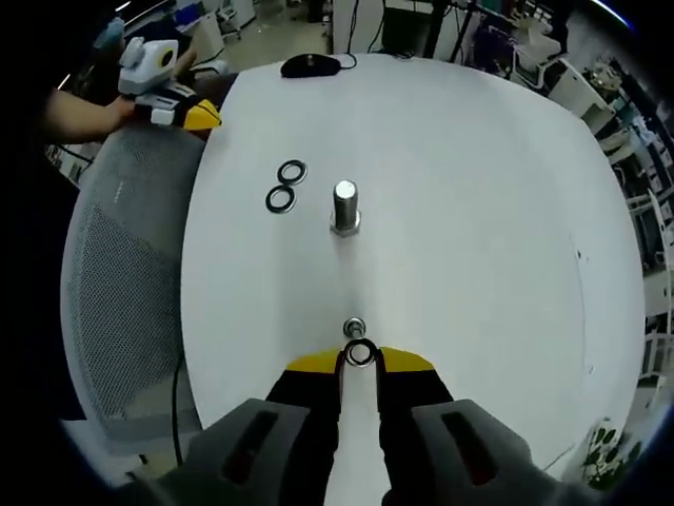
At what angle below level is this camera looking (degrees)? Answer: 74
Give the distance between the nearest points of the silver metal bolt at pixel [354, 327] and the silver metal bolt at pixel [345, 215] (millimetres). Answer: 78
